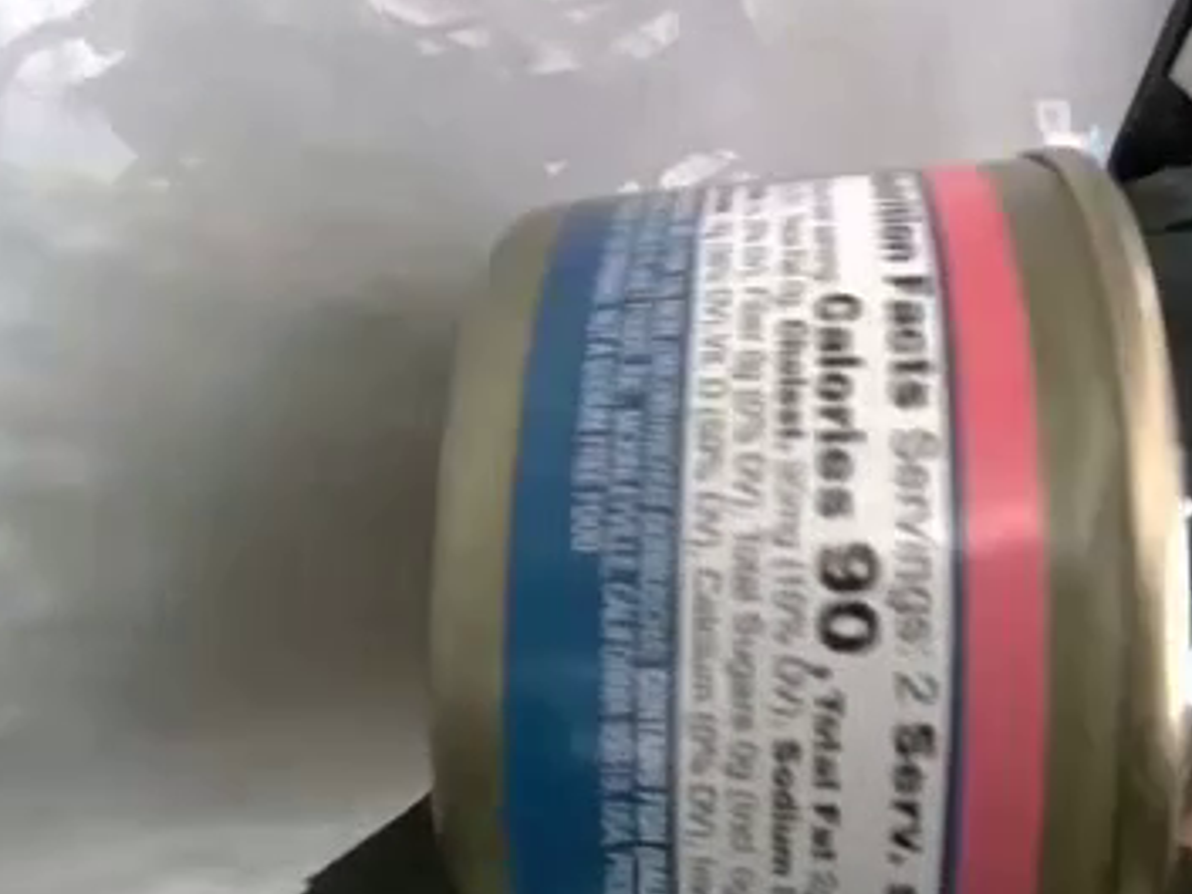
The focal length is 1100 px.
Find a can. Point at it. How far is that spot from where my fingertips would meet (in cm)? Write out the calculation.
Where the fingertips would meet: pixel (736, 804), depth ≈ 11.0 cm
Can: pixel (808, 592), depth ≈ 6.2 cm
Forward = object depth - fingertip depth = 6.2 - 11.0 = -4.8 cm
Right of the fingertips ≈ 0.0 cm
Down from the fingertips ≈ -2.0 cm
Total distance = sqrt(forward^2 + right^2 + down^2) = sqrt((-4.8)^2 + 0.0^2 + (-2.0)^2) = 5.2 cm
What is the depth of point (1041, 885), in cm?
6.1
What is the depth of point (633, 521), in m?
0.064
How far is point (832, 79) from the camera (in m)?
0.163
